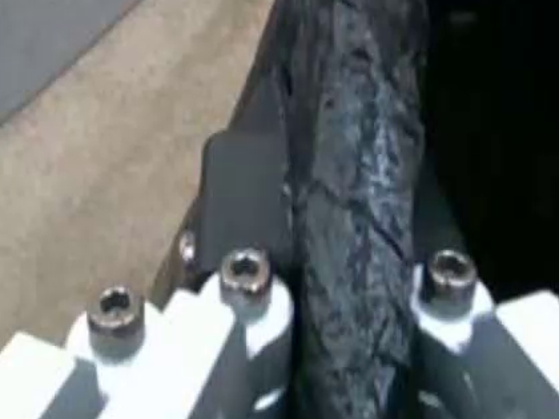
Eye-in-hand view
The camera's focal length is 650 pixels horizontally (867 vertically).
(1) Which is further into the scene, the spot at <346, 180> or the spot at <159, 145>?
Solution: The spot at <159, 145>.
(2) Work out how far the spot at <381, 250> is from the spot at <342, 27>. [millimetres] Roughly is fine.
Solution: 31 millimeters.
(3) 41 millimeters: is the spot at <326, 241> farther than that from the camera? Yes or no?
Solution: Yes.
(4) Depth estimate for the spot at <97, 4>, please. [millimetres] Roughly is fine.
Solution: 692 millimeters.
(5) Work out how far the spot at <85, 5> is from the camera's viewpoint. [millimetres] Roughly is fine.
Solution: 675 millimeters.
(6) I'd like to know the distance between the spot at <326, 241> and the spot at <346, 180>. [millimetres] Roughly is fine.
Solution: 8 millimeters.
(7) Roughly how far is the spot at <85, 5> from the spot at <97, 4> in the actual scene in millimetres? Roughly is fine.
Solution: 20 millimeters.
(8) Tell me the distance from the viewpoint to the spot at <381, 250>. [millimetres] Roughly is fine.
Solution: 99 millimeters.
